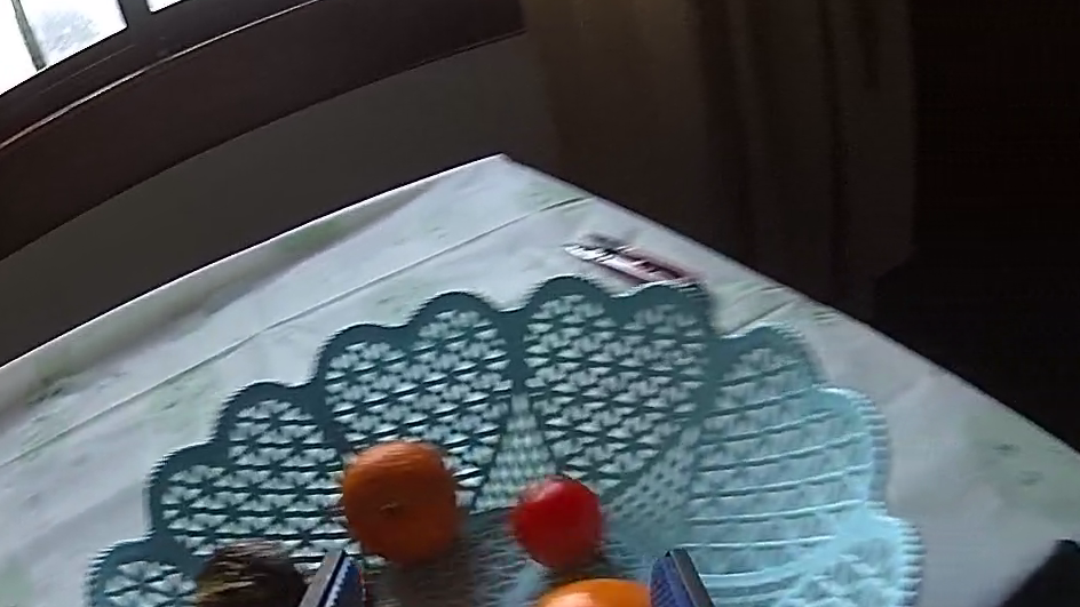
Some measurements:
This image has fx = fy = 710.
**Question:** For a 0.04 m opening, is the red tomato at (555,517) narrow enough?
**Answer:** Yes

